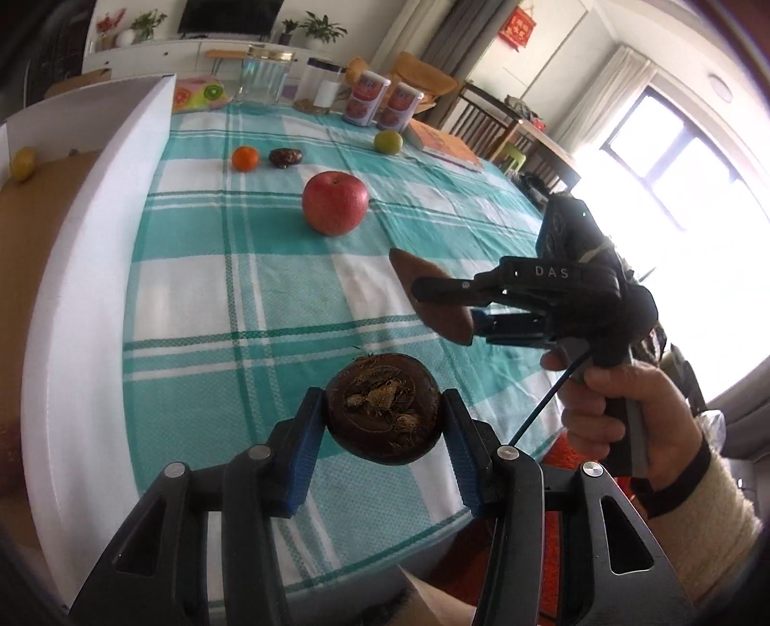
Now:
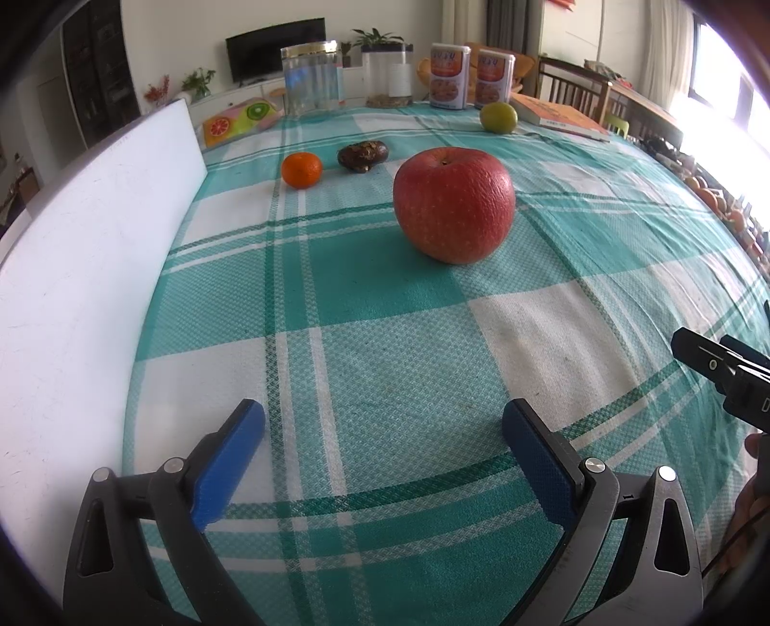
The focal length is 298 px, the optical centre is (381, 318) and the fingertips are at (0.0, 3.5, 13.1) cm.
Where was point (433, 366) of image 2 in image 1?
[309, 280]
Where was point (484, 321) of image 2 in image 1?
[338, 265]
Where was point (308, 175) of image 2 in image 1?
[250, 164]
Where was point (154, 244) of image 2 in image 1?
[143, 187]
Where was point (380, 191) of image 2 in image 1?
[292, 185]
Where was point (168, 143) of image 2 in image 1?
[160, 113]
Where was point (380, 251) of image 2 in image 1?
[289, 221]
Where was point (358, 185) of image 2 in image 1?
[278, 177]
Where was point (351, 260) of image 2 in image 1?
[272, 223]
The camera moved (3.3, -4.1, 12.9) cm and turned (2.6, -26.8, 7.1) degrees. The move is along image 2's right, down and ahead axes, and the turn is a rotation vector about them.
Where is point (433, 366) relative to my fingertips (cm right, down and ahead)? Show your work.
In image 1: (309, 280)
Lens distortion: small
Corrected for the turn = (309, 280) rotated by (-2.6, 26.8, -7.1) degrees = (447, 294)
Shift in y = 294 - 366 = -72 px
Pixels from centre = 294 - 318 = -24 px
Depth = (focal length * move down - pixels from centre * move ahead) / shift = (298 * (-4.1) - (-24) * 12.9) / (-72) = (-1221.8 - (-309.6)) / (-72) = -912.2 / (-72) = 12.7 cm
Right of the camera = (x - centre x) * depth / focal length = (433 - 381) * 12.7 / 298 = 2.2 cm
Down from the camera = (y - centre y) * depth / focal length = (366 - 318) * 12.7 / 298 = 2.0 cm
Offset = (right, down, depth) - fingertips = (2.2, 2.0, 12.7) - (0.0, 3.5, 13.1) = (2.2, -1.5, -0.4) cm
If I closed now, would that point be between the fingertips? maybe
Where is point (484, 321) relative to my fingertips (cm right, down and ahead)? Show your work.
In image 1: (338, 265)
Lens distortion: small
Corrected for the turn = (338, 265) rotated by (-2.6, 26.8, -7.1) degrees = (475, 274)
Shift in y = 274 - 321 = -47 px
Pixels from centre = 274 - 318 = -44 px
Depth = (focal length * move down - pixels from centre * move ahead) / shift = (298 * (-4.1) - (-44) * 12.9) / (-47) = (-1221.8 - (-567.6)) / (-47) = -654.2 / (-47) = 13.9 cm
Right of the camera ≈ 5.1 cm
Down from the camera ≈ 0.1 cm
Offset = (right, down, depth) - fingertips = (5.1, 0.1, 13.9) - (0.0, 3.5, 13.1) = (5.1, -3.4, 0.8) cm
If I closed now, would that point be between the fingertips? no
